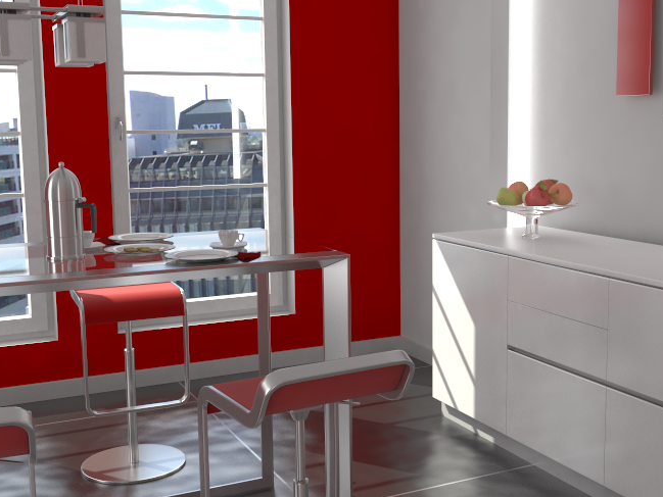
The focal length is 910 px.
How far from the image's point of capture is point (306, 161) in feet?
16.9

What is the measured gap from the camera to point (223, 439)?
4073 millimetres

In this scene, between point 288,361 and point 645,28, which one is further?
point 288,361

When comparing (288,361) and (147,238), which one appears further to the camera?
(288,361)

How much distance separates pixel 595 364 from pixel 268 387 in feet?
5.32

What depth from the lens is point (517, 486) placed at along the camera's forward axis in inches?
136

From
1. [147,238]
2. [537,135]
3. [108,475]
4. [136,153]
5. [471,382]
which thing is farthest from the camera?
[136,153]

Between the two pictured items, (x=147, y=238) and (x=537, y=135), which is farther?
(x=537, y=135)

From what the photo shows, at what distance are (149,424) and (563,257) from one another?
2104 millimetres

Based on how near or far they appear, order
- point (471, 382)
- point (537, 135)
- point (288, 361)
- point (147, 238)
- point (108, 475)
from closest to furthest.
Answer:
point (147, 238) → point (108, 475) → point (471, 382) → point (537, 135) → point (288, 361)

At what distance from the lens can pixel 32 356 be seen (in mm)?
4674

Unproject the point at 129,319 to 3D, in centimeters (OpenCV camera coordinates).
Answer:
(-77, 27, 353)

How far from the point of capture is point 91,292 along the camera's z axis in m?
3.62

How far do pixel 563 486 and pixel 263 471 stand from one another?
115 centimetres

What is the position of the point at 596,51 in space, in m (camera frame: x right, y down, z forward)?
(1.21, -0.90, 4.06)

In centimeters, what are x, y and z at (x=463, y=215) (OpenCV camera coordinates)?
(70, -17, 480)

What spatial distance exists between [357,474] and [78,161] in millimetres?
2175

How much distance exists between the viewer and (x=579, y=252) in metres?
3.52

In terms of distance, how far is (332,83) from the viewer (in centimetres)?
516

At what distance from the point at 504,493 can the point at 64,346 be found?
2.45m

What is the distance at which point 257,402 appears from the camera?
203cm

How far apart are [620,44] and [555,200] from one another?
0.73 metres

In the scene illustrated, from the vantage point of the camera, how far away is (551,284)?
340 centimetres
